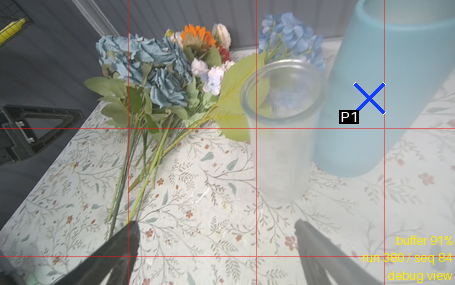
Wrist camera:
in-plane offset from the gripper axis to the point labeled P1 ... 5 inches right, 2 inches up
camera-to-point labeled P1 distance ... 6 inches
